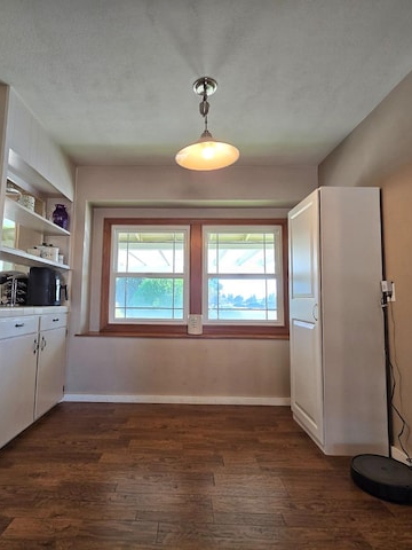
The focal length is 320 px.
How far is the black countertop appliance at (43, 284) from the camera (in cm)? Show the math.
Opposite edges: (43, 266), (43, 306)
True span ≈ 35.2 cm
Span in the image = 306 − 266 = 40 px
Depth = focal length × true span / span in the image = 320 × 35.2 / 40 = 281.6 cm
